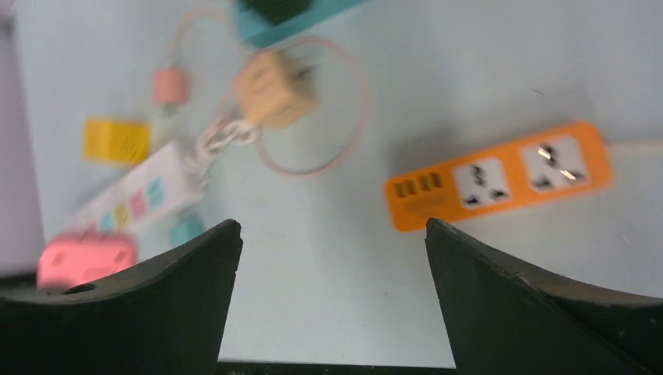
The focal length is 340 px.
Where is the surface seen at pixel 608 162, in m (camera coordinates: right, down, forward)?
(0.183, -0.017, 0.221)

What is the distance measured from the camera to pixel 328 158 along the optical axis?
1.160 ft

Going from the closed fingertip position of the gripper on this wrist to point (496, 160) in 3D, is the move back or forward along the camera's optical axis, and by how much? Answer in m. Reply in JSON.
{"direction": "forward", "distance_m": 0.103}

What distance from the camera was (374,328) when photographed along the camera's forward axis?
1.102ft

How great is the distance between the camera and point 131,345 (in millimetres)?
69

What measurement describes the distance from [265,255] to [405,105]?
9.09 inches

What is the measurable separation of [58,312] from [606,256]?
0.316 meters

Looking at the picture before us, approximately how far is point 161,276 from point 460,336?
9.4 centimetres

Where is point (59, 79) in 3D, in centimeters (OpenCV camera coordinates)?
(-49.7, -19.9, 60.3)

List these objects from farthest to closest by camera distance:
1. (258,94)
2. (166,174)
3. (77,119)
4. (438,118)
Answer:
(77,119)
(166,174)
(258,94)
(438,118)

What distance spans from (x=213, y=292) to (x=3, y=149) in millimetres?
856

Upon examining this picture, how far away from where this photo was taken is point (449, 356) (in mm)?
303

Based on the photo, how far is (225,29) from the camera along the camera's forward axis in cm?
41.5

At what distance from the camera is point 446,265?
124 millimetres

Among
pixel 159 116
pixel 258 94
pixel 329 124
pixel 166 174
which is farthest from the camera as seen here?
pixel 159 116

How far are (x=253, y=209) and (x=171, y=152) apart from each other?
131 mm

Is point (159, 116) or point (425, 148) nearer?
point (425, 148)

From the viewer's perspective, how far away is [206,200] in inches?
17.27

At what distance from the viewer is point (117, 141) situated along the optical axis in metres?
0.448

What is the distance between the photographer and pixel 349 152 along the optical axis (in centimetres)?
34.2

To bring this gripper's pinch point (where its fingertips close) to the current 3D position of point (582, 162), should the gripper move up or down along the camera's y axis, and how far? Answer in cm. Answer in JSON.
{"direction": "up", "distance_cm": 3.5}

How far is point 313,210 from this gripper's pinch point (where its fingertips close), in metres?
0.215

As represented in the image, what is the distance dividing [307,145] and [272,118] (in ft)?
0.160

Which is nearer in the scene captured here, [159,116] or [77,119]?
[159,116]

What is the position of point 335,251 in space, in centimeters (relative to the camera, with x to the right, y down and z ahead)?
(0.2, 6.6, 35.3)

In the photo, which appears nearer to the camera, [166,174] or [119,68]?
[166,174]

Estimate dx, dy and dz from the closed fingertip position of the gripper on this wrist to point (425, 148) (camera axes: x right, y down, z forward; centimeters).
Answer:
(8.4, -5.4, 15.8)
